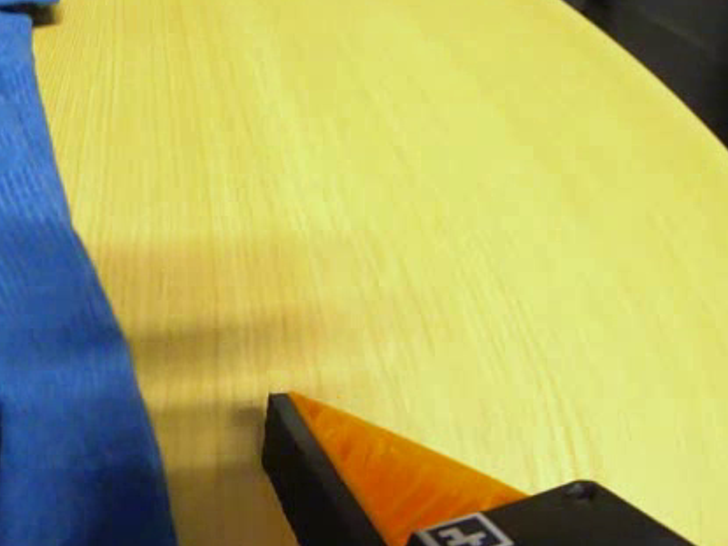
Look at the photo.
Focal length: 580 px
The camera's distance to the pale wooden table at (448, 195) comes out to 245 millimetres.
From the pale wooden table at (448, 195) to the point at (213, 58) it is 160 millimetres.
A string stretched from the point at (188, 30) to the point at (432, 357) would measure 263 millimetres.
